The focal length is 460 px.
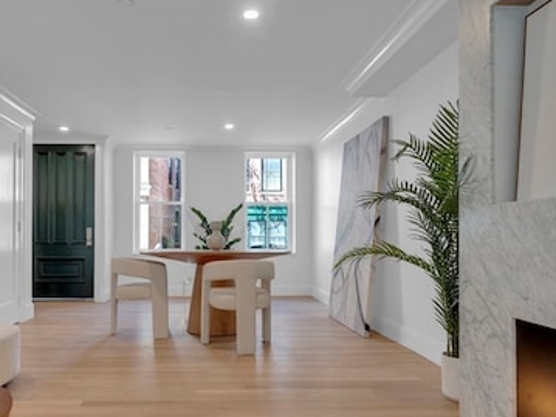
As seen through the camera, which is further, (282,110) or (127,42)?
(282,110)

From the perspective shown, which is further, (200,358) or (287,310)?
(287,310)

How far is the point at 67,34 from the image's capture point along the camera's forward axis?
3174 millimetres

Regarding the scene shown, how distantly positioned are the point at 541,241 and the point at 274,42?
2.40m

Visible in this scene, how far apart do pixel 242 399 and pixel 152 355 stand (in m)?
1.18

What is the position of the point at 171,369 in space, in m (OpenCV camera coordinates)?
(-0.77, 1.15, 3.12)

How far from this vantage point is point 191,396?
261 centimetres

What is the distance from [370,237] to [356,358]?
137 cm

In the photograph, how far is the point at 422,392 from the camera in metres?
2.85

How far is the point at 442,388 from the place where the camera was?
2862 millimetres

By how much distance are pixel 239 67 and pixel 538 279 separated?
2921 mm

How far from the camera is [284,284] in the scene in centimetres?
745

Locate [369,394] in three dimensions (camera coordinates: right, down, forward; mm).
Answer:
(533, 1122, 2776)

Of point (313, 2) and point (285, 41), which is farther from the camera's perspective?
point (285, 41)

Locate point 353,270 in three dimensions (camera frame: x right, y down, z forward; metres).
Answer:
(0.77, 0.66, 4.93)

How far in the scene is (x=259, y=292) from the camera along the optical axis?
389cm

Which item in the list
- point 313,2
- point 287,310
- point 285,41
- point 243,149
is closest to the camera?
point 313,2

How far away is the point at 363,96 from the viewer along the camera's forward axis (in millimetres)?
4726

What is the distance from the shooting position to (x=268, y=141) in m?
7.12

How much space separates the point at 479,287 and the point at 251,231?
5.44 m

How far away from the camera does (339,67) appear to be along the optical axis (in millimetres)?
4101

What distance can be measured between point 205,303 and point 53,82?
2525 mm

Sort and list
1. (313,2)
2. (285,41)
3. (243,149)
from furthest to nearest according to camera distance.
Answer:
(243,149), (285,41), (313,2)
